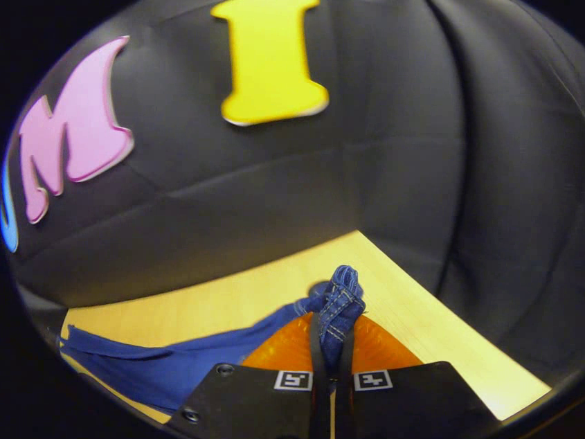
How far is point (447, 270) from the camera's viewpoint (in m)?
0.473

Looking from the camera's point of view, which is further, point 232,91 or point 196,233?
point 196,233

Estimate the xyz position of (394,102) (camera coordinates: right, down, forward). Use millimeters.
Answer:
(148, -204, 267)

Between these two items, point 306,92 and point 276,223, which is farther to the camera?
point 276,223

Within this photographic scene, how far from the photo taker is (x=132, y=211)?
25.7cm

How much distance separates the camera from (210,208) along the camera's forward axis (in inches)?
11.73

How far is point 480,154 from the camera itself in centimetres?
30.9

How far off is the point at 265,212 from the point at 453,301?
0.558 metres

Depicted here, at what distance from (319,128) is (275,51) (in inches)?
5.28

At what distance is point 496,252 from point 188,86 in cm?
64.7

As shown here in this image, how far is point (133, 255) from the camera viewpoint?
0.975 ft

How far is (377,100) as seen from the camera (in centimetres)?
26.1

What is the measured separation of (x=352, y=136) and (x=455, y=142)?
0.237m

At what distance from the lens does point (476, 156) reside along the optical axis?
0.320 metres

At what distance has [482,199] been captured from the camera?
13.43 inches

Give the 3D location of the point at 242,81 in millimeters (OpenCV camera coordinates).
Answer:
(-65, -180, 207)

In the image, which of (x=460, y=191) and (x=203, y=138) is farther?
(x=460, y=191)

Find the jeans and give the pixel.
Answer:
(168,365)
